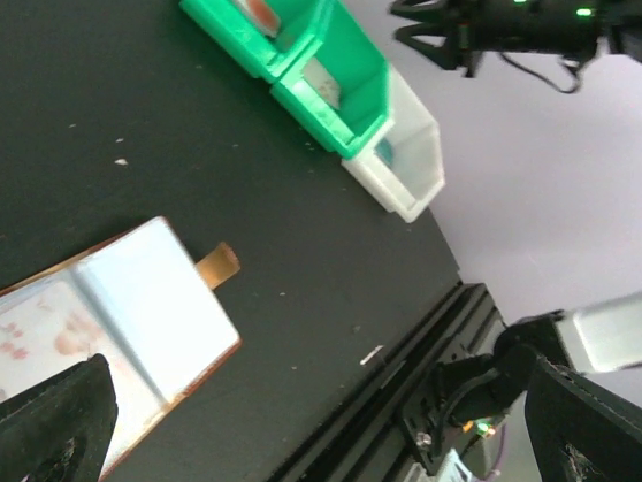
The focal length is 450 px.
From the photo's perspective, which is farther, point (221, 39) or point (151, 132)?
point (221, 39)

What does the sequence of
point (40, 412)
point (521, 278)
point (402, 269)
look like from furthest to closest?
point (521, 278) > point (402, 269) > point (40, 412)

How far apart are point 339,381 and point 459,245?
453 mm

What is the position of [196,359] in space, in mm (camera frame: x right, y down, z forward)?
(-75, 71, 271)

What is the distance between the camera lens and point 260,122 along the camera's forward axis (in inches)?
17.69

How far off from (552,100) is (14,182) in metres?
0.678

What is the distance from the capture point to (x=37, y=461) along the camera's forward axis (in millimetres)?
71

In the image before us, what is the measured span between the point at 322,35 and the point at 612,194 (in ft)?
1.580

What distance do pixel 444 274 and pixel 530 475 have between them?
0.931 ft

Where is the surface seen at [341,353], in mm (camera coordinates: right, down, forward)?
(18, 100, 402)

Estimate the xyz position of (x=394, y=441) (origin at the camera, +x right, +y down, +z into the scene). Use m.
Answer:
(0.066, 0.180, 0.407)

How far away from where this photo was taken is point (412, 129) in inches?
25.68

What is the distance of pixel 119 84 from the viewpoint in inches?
12.94

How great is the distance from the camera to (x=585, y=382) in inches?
3.15

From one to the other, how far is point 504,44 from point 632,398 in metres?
0.616

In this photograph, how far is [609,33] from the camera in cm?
39.5

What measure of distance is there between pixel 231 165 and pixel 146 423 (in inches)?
8.77

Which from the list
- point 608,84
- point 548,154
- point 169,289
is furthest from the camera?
point 548,154

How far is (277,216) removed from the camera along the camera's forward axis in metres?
0.410

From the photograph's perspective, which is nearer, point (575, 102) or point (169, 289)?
point (169, 289)

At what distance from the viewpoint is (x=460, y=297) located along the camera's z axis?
686mm

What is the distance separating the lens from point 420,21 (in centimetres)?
46.6
